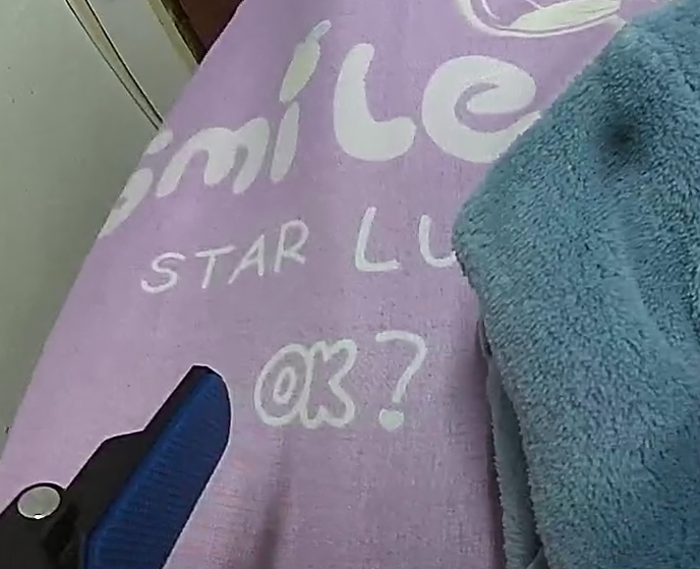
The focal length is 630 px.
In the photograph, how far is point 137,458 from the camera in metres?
0.09

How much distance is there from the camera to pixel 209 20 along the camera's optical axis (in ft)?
4.08

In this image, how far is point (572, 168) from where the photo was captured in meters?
0.13

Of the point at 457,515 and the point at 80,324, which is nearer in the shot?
the point at 457,515

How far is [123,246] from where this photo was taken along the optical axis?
0.28 metres

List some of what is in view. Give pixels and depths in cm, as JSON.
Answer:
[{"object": "purple cloth", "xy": [306, 280], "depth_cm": 22.4}]

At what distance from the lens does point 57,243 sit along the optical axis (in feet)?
3.40

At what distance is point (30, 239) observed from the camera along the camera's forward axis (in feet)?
3.23

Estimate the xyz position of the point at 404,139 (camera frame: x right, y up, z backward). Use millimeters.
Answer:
(22, 59, -248)

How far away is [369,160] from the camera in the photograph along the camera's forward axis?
0.25 metres

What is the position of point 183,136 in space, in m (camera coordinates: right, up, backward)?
(-0.089, 0.074, -0.315)

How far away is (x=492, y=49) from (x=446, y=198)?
0.09 metres

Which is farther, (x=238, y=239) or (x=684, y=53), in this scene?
(x=238, y=239)

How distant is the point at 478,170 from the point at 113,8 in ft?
3.72

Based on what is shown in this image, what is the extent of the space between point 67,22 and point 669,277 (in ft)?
3.87

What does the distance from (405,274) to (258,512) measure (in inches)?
3.64

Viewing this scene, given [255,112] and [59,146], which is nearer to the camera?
[255,112]

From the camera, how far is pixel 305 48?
29.8 centimetres
